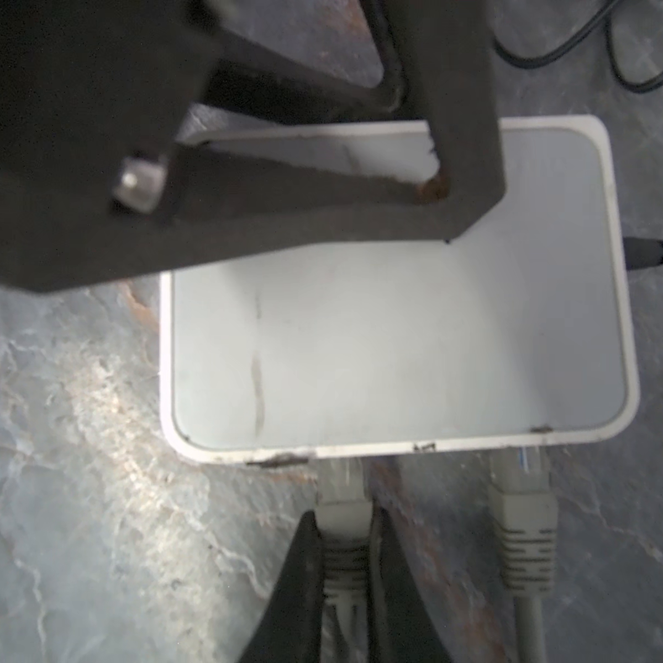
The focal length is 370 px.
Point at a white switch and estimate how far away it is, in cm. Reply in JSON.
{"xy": [396, 344], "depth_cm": 8.1}
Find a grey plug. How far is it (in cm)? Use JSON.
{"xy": [341, 497], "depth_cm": 8.5}
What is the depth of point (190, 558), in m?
0.097
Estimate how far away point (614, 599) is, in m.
0.098
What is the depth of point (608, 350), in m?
0.082
